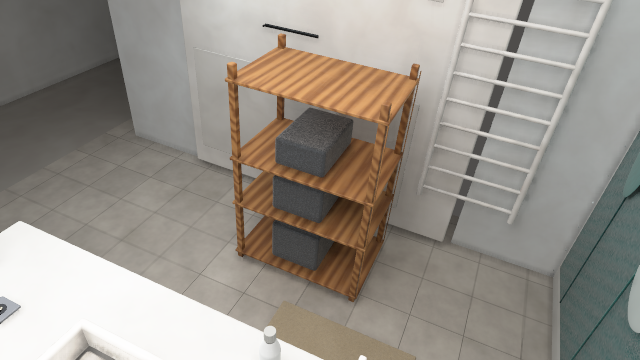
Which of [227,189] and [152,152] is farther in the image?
[152,152]

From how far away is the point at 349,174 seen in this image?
2239 millimetres

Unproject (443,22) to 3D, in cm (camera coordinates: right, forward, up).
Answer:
(61.8, 218.9, 78.8)

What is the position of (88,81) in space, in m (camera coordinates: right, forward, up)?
(-2.382, 4.502, 1.014)

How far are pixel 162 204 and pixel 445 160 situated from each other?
1.926m

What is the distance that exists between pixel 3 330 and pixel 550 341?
8.150ft

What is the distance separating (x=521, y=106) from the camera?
2299 mm

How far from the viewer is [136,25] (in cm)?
310.1

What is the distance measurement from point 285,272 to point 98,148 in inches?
78.89

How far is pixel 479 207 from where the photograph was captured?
107.22 inches

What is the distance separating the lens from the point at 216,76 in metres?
2.964

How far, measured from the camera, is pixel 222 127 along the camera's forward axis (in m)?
3.190

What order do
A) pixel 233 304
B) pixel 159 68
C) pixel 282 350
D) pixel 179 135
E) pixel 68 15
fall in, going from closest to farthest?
pixel 282 350, pixel 233 304, pixel 159 68, pixel 179 135, pixel 68 15

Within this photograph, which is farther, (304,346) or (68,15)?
(68,15)

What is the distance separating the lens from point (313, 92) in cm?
197.0

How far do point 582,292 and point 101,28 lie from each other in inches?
195.40

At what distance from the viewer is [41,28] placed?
13.493 ft

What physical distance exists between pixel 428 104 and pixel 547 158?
0.706 m

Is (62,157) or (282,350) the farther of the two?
(62,157)

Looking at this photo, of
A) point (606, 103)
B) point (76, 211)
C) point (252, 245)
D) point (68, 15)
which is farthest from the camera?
point (68, 15)

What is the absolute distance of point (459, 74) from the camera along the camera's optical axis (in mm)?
2279

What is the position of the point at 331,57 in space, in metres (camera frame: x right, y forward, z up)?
(0.067, 2.544, 0.712)

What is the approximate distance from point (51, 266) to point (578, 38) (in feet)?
7.761
